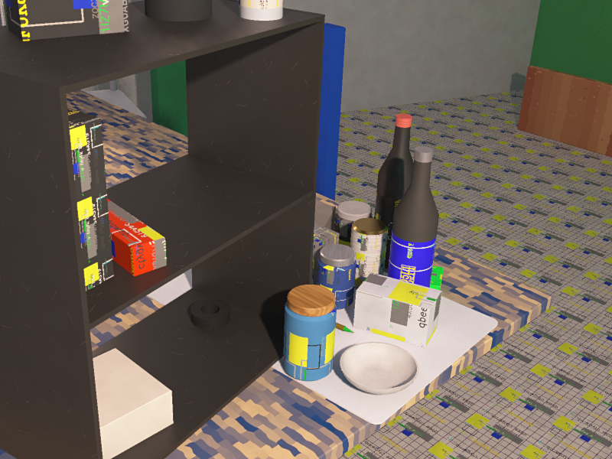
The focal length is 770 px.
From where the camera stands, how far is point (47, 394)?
2.962 ft

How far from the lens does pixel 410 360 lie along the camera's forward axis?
1.193 m

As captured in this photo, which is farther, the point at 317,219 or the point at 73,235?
the point at 317,219

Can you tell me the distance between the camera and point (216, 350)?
122.5 cm

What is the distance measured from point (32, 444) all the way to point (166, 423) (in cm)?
17.7

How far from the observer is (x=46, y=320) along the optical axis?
33.35 inches

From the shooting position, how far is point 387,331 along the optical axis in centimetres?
128.6

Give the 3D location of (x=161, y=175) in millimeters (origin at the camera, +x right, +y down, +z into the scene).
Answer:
(-224, -84, 1191)

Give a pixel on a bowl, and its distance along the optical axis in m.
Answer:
(379,367), 1.208 m

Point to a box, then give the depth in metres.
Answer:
(397, 309), 1.260 metres

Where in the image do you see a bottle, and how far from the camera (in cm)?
[415,226], 126.7 cm

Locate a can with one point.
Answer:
[369,247]

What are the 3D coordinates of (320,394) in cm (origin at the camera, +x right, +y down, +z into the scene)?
(2.1, 24.8, 115.2)

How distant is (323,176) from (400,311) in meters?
1.410

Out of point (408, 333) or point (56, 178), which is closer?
point (56, 178)

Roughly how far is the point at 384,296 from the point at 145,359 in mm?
397

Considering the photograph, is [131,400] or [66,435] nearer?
[66,435]

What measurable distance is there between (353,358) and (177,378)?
0.274 m

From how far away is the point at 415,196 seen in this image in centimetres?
126.3

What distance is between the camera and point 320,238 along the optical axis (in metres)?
1.399

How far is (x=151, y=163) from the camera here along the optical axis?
1.952 meters
